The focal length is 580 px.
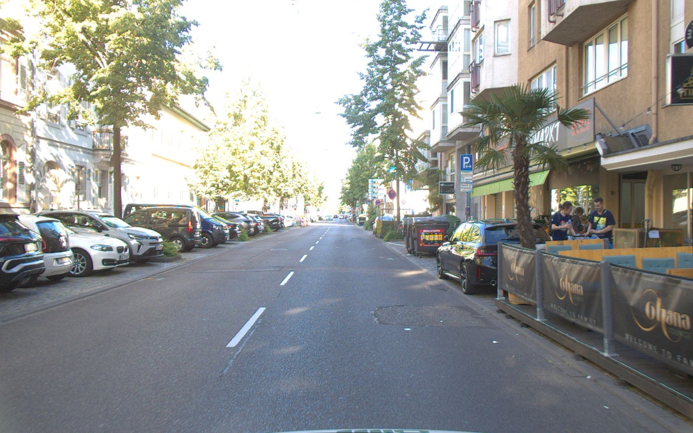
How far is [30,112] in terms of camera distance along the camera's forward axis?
19040 mm

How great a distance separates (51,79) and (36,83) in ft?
6.49

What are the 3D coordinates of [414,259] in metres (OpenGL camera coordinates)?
(2.22, -1.57, -20.63)

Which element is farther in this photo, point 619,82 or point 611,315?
point 619,82

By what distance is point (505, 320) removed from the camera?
8966mm

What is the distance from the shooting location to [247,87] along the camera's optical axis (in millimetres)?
45434

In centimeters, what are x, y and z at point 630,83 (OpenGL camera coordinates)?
(717, 319, -1500)

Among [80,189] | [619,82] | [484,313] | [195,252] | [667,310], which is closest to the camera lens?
[667,310]

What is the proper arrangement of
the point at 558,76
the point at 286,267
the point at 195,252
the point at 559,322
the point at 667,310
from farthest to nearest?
1. the point at 195,252
2. the point at 558,76
3. the point at 286,267
4. the point at 559,322
5. the point at 667,310

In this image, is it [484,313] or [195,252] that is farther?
[195,252]

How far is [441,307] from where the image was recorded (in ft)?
33.1

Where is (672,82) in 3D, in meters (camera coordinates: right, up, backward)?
(4.84, 1.87, -8.79)

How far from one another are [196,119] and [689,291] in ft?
151

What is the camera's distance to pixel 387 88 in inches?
1433

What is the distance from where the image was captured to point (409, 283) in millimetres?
13848

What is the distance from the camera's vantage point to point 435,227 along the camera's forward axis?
21.4m

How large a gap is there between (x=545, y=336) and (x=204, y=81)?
16914mm

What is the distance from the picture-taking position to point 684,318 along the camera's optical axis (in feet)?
15.0

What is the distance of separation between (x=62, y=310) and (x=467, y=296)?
7.49 meters

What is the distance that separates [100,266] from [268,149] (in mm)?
31536

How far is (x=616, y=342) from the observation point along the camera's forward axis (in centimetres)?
578

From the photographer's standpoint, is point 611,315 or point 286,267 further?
point 286,267

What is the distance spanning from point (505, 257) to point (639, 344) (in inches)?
171
